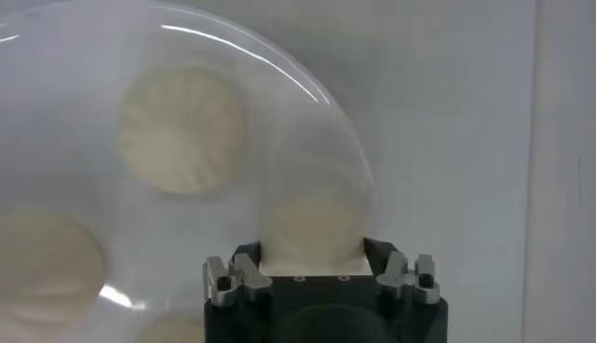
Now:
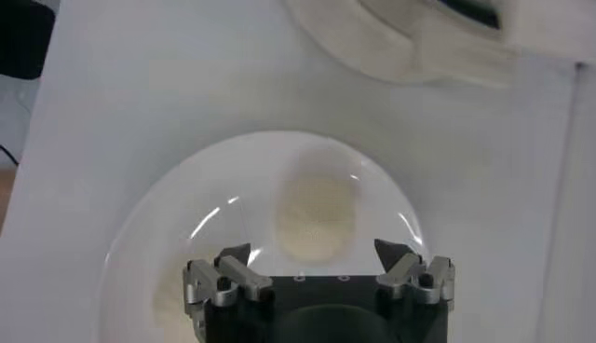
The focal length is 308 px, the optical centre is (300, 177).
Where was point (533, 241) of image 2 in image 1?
[510, 131]
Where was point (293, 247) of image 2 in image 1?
[168, 181]
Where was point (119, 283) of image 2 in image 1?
out of view
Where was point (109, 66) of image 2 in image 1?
out of view
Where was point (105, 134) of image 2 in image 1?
out of view
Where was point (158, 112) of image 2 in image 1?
out of view
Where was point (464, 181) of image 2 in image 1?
[409, 61]
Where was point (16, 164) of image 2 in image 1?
out of view
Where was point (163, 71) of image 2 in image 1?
out of view
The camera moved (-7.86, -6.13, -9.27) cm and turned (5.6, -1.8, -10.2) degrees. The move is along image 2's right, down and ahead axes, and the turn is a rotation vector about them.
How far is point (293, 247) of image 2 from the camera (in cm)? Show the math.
Same point in image 1: (168, 181)
Lens distortion: small
Corrected for the turn = (168, 181) rotated by (-5.6, 1.8, 10.2) degrees = (178, 188)
Shift in x = 178 - 293 = -115 px
Pixels from centre = 178 - 300 = -122 px
Depth = (focal length * move right - pixels from centre * move ahead) / shift = (308 * (-7.86) - (-122) * (-9.27)) / (-115) = (-2420.88 - 1130.94) / (-115) = -3551.82 / (-115) = 30.9 cm
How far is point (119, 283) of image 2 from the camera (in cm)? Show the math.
Same point in image 1: out of view, so can't triangulate
Estimated depth ~ 24.9 cm
